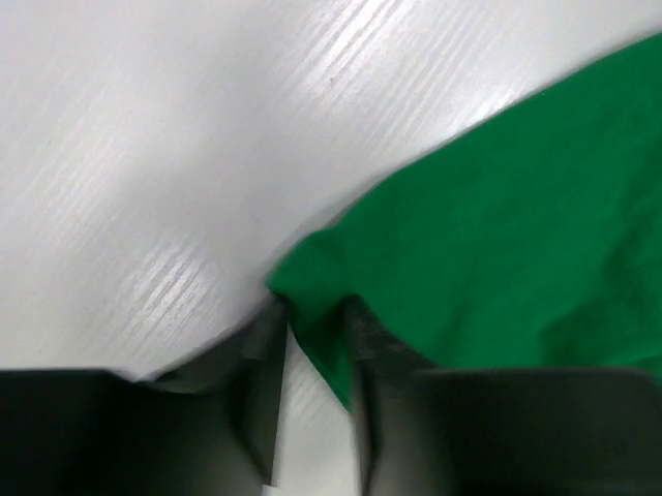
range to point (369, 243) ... 0.145 meters
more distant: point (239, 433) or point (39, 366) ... point (39, 366)
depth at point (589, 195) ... 0.153 meters
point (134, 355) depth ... 0.147 meters
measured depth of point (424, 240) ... 0.148 meters
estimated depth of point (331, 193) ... 0.144 meters
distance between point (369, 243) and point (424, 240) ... 0.021 meters
